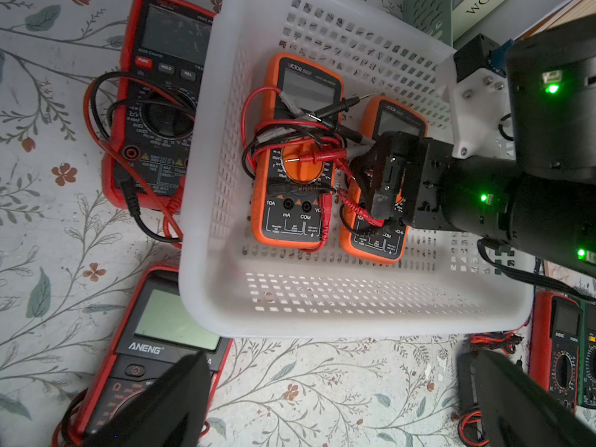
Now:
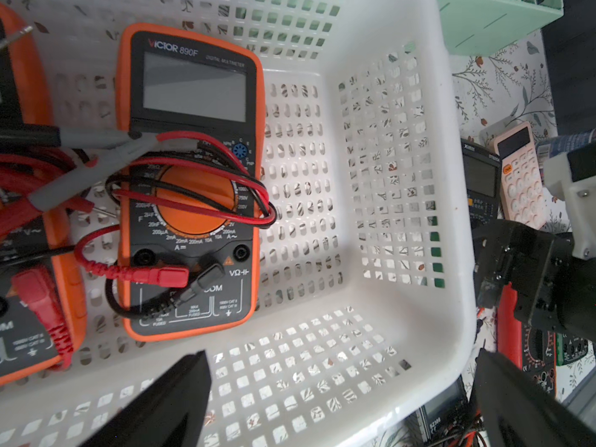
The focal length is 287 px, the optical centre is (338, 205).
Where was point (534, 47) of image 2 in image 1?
hidden
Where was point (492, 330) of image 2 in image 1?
[526, 354]
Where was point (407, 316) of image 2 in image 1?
[484, 293]
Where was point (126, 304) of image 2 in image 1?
[350, 227]
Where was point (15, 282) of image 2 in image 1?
[323, 196]
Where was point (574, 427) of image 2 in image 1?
on the gripper
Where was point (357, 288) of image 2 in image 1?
[444, 276]
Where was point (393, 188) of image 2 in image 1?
hidden
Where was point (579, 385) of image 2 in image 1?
hidden
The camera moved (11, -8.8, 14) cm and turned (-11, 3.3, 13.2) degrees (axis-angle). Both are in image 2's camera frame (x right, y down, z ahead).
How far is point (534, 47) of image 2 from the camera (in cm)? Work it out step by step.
In image 1: hidden, so can't triangulate
Estimated depth ≈ 43.4 cm
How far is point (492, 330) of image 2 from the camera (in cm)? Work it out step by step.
In image 1: (526, 354)
Lens distortion: small, but non-square pixels can throw off triangulation
Estimated depth ≈ 36.0 cm
